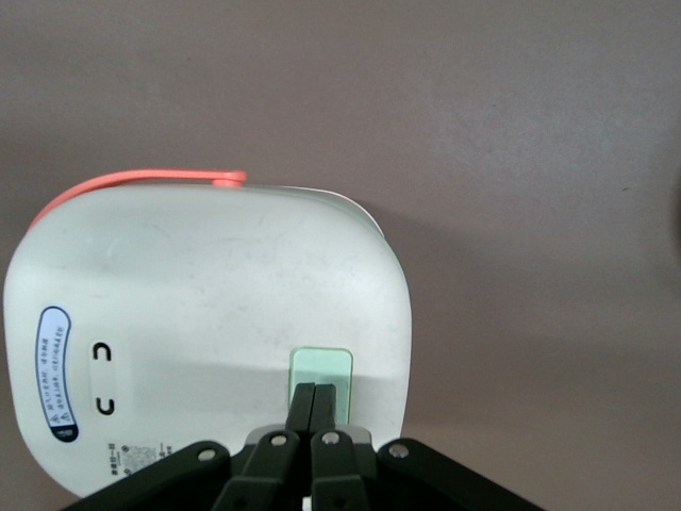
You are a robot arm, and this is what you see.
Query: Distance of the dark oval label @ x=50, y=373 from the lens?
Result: Approximately 6.8 inches.
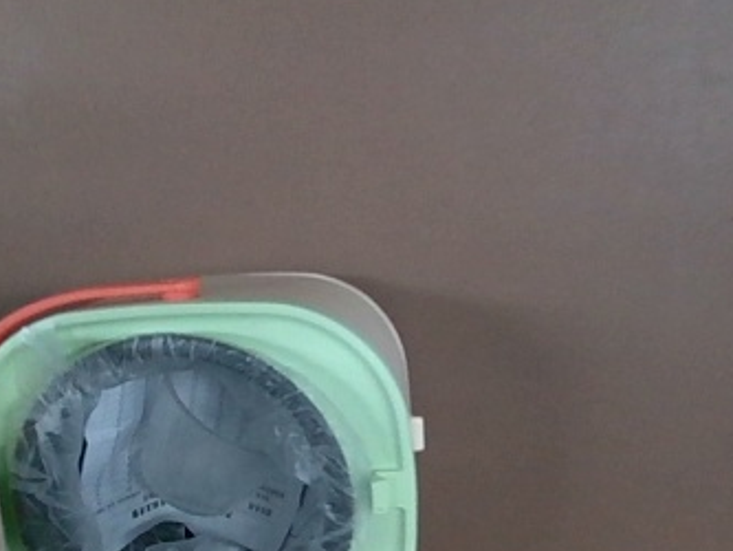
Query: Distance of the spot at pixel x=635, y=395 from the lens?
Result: Approximately 19.1 inches.
